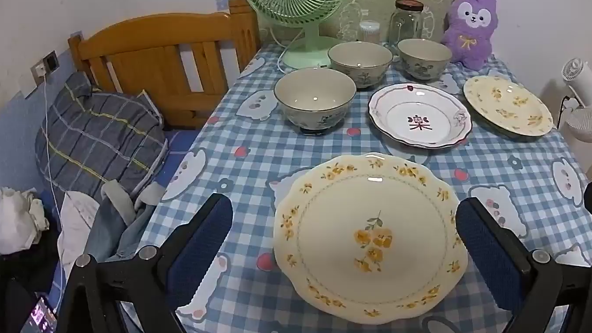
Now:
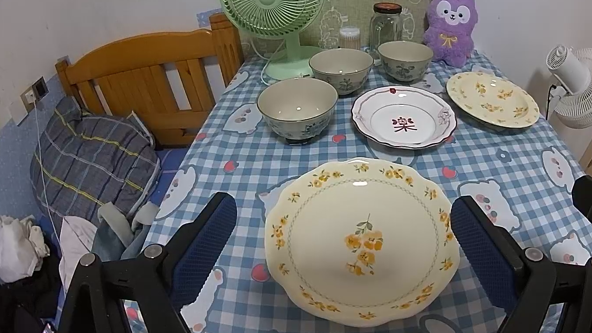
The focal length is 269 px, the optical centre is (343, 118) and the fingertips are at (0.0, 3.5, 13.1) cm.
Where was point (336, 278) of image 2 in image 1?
[343, 273]
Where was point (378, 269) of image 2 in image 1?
[385, 267]
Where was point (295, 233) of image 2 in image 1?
[304, 224]
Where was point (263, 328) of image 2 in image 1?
[265, 319]
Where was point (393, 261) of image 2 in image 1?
[402, 259]
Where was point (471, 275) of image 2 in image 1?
[476, 280]
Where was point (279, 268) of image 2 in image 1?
[286, 259]
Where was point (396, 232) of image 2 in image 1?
[406, 230]
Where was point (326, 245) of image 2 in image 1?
[335, 239]
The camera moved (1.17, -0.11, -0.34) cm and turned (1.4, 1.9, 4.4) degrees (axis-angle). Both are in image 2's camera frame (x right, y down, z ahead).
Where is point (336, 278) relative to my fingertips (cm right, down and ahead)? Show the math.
In image 1: (343, 273)
Lens distortion: too large to triangulate
Depth by eye ≈ 24.7 cm
Right of the camera ≈ -0.7 cm
Down from the camera ≈ 16.8 cm
From the fingertips = (right, down, depth) - fingertips = (-0.7, 16.8, 24.7) - (0.0, 3.5, 13.1) = (-0.7, 13.3, 11.6) cm
Between the fingers? no
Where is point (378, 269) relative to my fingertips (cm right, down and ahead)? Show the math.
In image 1: (385, 267)
Lens distortion: too large to triangulate
Depth by eye ≈ 25.4 cm
Right of the camera ≈ 3.8 cm
Down from the camera ≈ 16.1 cm
From the fingertips = (right, down, depth) - fingertips = (3.8, 16.1, 25.4) - (0.0, 3.5, 13.1) = (3.8, 12.6, 12.3) cm
Between the fingers? no
